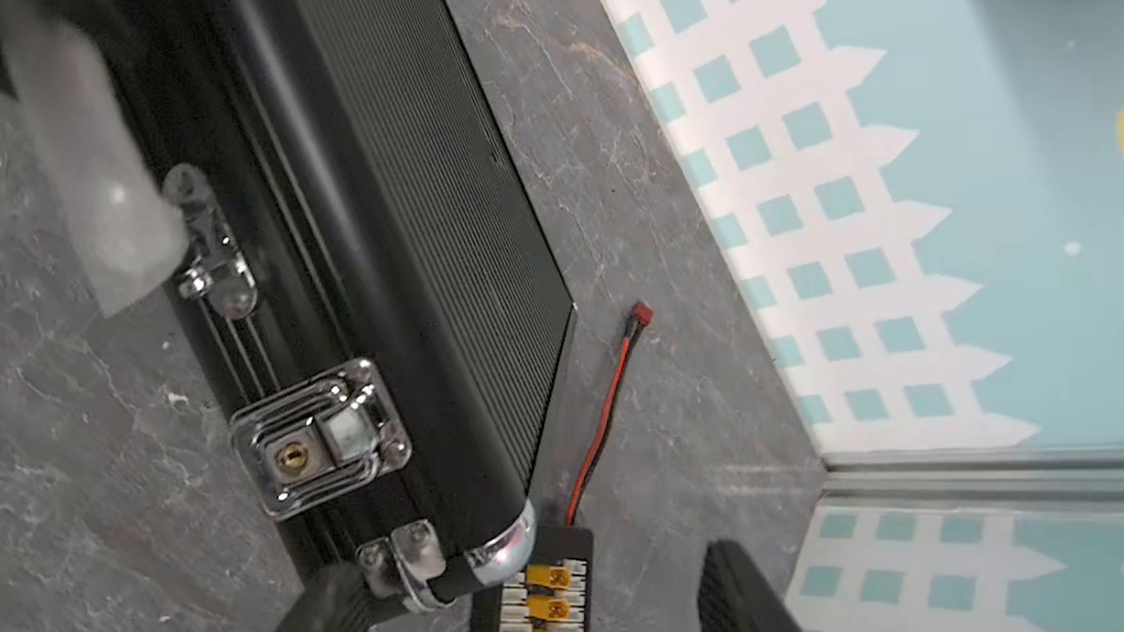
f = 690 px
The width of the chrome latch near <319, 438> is 3.6 centimetres.
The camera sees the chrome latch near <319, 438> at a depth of 15.7 centimetres.
